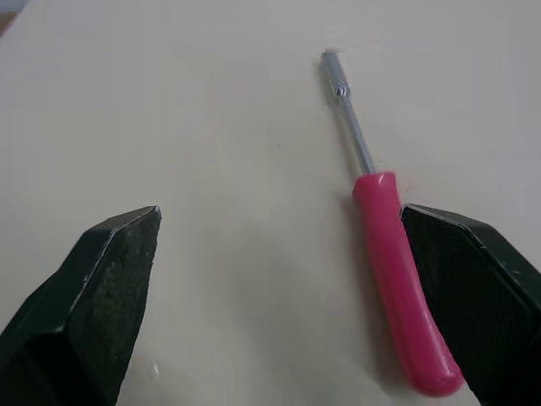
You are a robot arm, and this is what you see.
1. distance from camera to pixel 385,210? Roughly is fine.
133 mm.
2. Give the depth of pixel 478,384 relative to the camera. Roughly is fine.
66 mm.
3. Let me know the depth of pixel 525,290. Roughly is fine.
56 mm.
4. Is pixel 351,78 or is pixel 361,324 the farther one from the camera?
Pixel 351,78.
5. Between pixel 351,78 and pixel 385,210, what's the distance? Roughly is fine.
91 mm.
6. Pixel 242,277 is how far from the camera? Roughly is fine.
137 mm.
